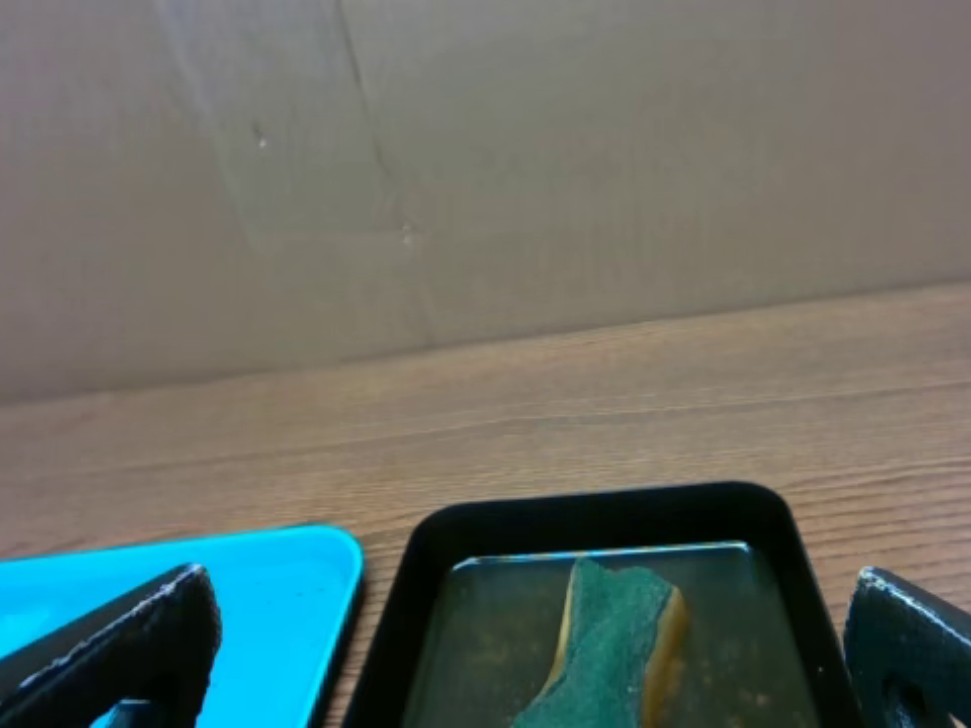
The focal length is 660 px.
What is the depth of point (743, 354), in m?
0.532
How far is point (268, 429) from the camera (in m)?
0.568
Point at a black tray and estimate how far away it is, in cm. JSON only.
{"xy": [464, 644], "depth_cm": 31.5}
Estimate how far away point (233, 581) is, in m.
0.390
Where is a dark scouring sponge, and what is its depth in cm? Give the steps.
Position in the image: (626, 609)
Edges: (559, 640), (668, 682)
Size in the image = √((668 - 559)² + (682 - 640)²) = 117 px
Actual size ≈ 4.9 cm
Distance from the camera = focal length · actual size / size in the image = 660 · 4.9 / 117 = 27.6 cm
